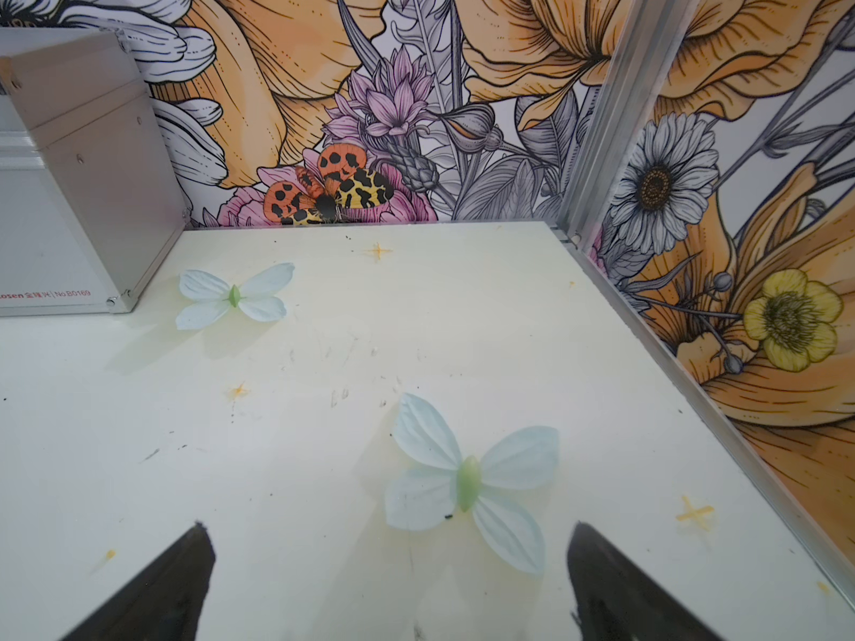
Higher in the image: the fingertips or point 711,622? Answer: the fingertips
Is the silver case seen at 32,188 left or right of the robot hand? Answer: left
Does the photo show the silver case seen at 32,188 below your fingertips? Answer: no
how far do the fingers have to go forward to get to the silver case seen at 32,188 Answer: about 183 millimeters
